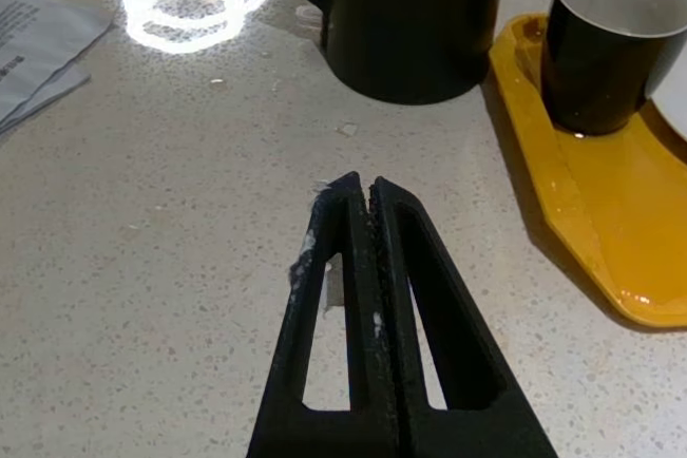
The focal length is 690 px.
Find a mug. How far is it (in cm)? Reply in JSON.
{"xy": [623, 7], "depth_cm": 49.1}
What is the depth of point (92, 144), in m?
0.505
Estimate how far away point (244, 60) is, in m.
0.569
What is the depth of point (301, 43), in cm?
58.5
